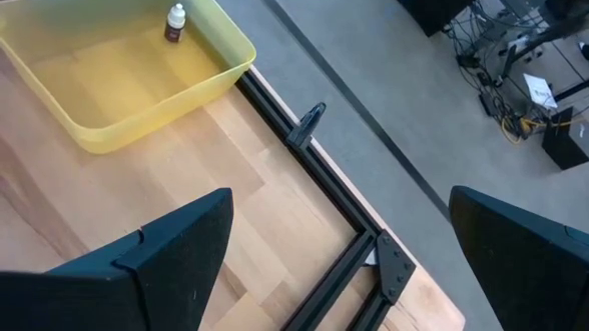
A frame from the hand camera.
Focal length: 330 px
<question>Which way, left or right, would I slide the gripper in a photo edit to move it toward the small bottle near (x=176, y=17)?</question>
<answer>Left</answer>
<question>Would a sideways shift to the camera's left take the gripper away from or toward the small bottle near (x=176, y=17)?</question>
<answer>Toward</answer>
